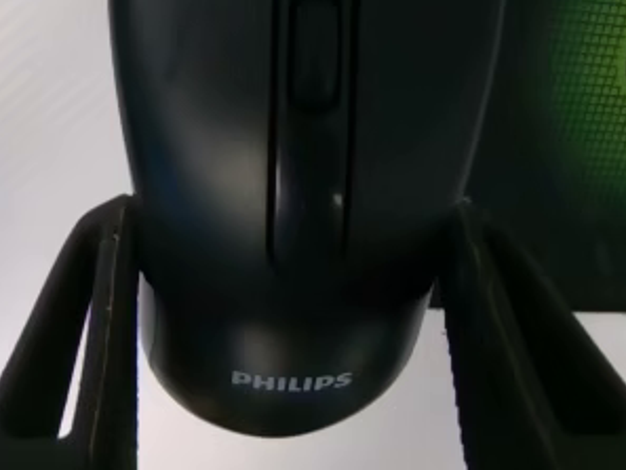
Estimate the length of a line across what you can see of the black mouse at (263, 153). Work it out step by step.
Real size ≈ 5.3 cm
Endpoints: (129, 153), (473, 153)
Apparent size = 473 - 129 = 344 px
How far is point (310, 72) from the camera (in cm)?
9.4
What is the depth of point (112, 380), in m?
0.085
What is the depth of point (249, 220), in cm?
10.0
